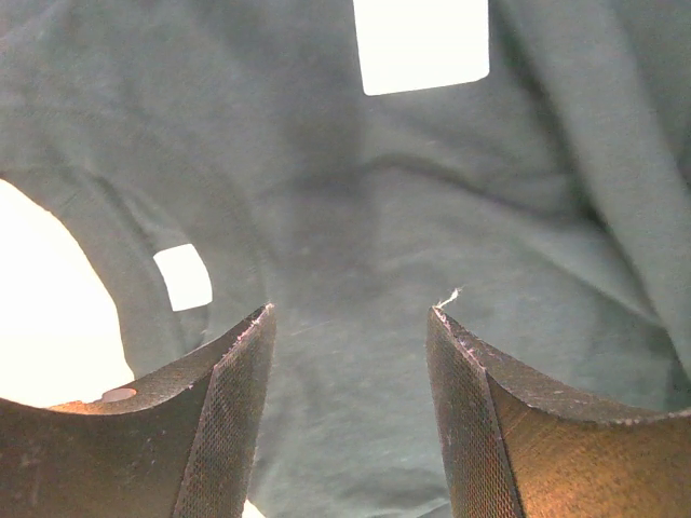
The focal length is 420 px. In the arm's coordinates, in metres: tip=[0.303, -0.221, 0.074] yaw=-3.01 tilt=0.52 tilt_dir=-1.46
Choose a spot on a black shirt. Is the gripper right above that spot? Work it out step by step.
Black shirt: pixel (356, 216)
Spot straight below the gripper: (349, 261)
Error right in the picture ≈ 0.004 m
Error up in the picture ≈ 0.023 m
Picture right, in the arm's axes = (cos(yaw), sin(yaw)) = (cos(-3.01), sin(-3.01)) = (-0.991, -0.131)
Picture up, in the arm's axes = (-sin(yaw), cos(yaw)) = (0.131, -0.991)
Move = error right × picture right + error up × picture up = 0.004 × (-0.991, -0.131) + 0.023 × (0.131, -0.991) = (-0.001, -0.023) m
Target = tip + move = (0.303, -0.221) + (-0.001, -0.023) = (0.302, -0.244) m
Distance to move = √((-0.001)² + (-0.023)²) = 0.023 m
Lined up (within 0.02 m)? 0.023 ≥ 0.02, so no
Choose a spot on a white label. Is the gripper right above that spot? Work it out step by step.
White label: pixel (421, 44)
Spot straight below the gripper: (349, 261)
Error right in the picture ≈ 0.029 m
Error up in the picture ≈ 0.096 m
Picture right, in the arm's axes = (cos(yaw), sin(yaw)) = (cos(-3.01), sin(-3.01)) = (-0.991, -0.131)
Picture up, in the arm's axes = (-sin(yaw), cos(yaw)) = (0.131, -0.991)
Move = error right × picture right + error up × picture up = 0.029 × (-0.991, -0.131) + 0.096 × (0.131, -0.991) = (-0.016, -0.099) m
Target = tip + move = (0.303, -0.221) + (-0.016, -0.099) = (0.287, -0.320) m
Distance to move = √((-0.016)² + (-0.099)²) = 0.100 m
Lined up (within 0.02 m)? 0.100 ≥ 0.02, so no
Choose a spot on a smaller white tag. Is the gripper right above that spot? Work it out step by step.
Smaller white tag: pixel (185, 275)
Spot straight below the gripper: (349, 261)
Error right in the picture ≈ -0.081 m
Error up in the picture ≈ -0.008 m
Picture right, in the arm's axes = (cos(yaw), sin(yaw)) = (cos(-3.01), sin(-3.01)) = (-0.991, -0.131)
Picture up, in the arm's axes = (-sin(yaw), cos(yaw)) = (0.131, -0.991)
Move = error right × picture right + error up × picture up = -0.081 × (-0.991, -0.131) + (-0.008) × (0.131, -0.991) = (0.079, 0.019) m
Target = tip + move = (0.303, -0.221) + (0.079, 0.019) = (0.382, -0.202) m
Distance to move = √(0.079² + 0.019²) = 0.081 m
Lined up (within 0.02 m)? 0.081 ≥ 0.02, so no
